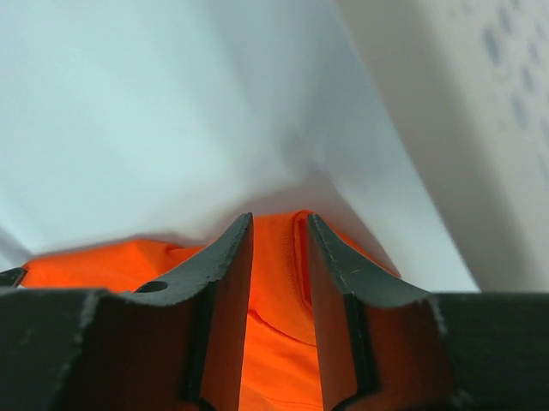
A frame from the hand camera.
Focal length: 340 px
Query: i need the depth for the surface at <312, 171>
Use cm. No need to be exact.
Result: 19
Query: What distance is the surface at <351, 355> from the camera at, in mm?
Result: 68
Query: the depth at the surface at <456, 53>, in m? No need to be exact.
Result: 0.13
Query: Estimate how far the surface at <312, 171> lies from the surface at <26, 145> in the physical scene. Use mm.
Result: 308
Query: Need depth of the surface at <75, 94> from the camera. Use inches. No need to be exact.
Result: 10
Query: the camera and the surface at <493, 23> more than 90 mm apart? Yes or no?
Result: Yes
